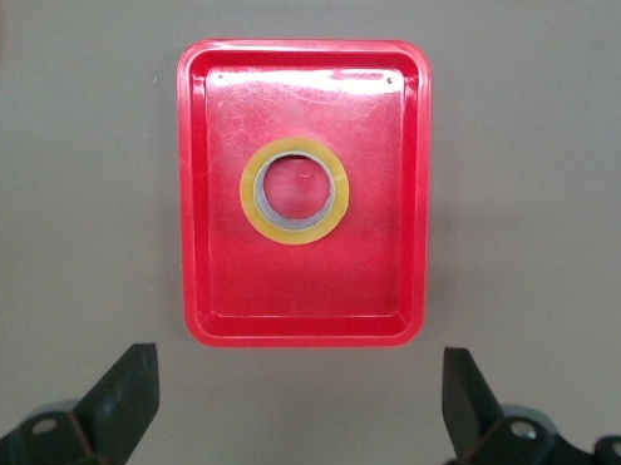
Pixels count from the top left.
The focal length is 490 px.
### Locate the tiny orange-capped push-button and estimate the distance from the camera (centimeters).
Not visible

### Estimate the camera's range to the tape. Measure in centimeters. Roughly is fine.
55

### I'm wondering whether the tray at column 198, row 255 is less wide than 50 cm.
Yes

